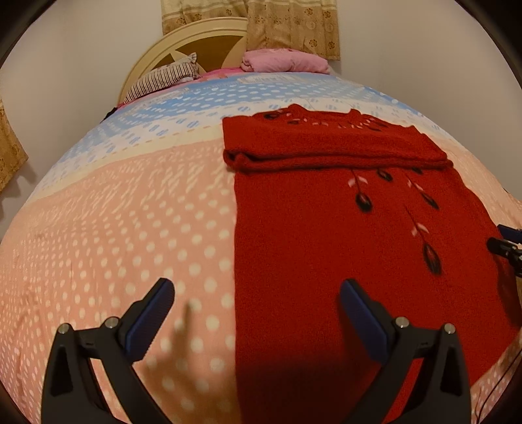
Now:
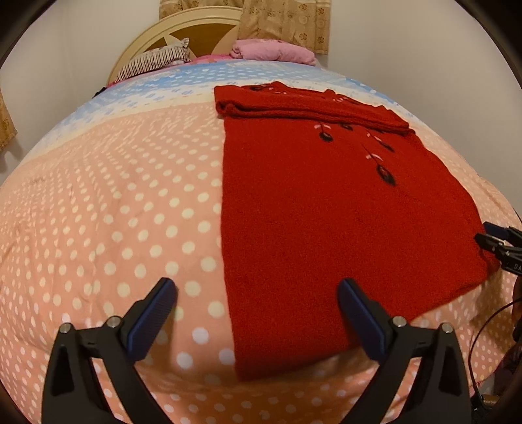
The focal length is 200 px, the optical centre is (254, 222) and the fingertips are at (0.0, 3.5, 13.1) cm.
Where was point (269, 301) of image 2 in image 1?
out of view
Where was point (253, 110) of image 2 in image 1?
[268, 159]
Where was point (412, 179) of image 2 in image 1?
[458, 252]
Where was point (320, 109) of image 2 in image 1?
[352, 150]
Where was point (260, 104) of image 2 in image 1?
[277, 150]
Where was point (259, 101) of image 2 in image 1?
[275, 144]
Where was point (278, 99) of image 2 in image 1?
[299, 140]
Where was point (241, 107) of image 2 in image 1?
[254, 156]
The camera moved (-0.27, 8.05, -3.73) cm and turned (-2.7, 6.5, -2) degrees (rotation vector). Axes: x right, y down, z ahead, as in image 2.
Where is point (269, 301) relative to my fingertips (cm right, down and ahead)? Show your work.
In image 1: out of view, so can't triangulate
Depth ≈ 10.5 cm
Right of the camera ≈ 0.8 cm
Down from the camera ≈ 4.4 cm
Offset = (right, down, depth) - fingertips = (0.8, 4.4, 10.5) - (0.0, 3.5, 13.1) = (0.8, 0.9, -2.6) cm
Between the fingers? maybe
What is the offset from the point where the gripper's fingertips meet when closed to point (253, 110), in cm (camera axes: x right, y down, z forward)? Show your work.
In image 1: (268, 159)
Lens distortion: too large to triangulate
Depth ≈ 25.6 cm
Right of the camera ≈ -0.2 cm
Down from the camera ≈ -16.3 cm
Offset = (right, down, depth) - fingertips = (-0.2, -16.3, 25.6) - (0.0, 3.5, 13.1) = (-0.2, -19.8, 12.5) cm
Between the fingers? no
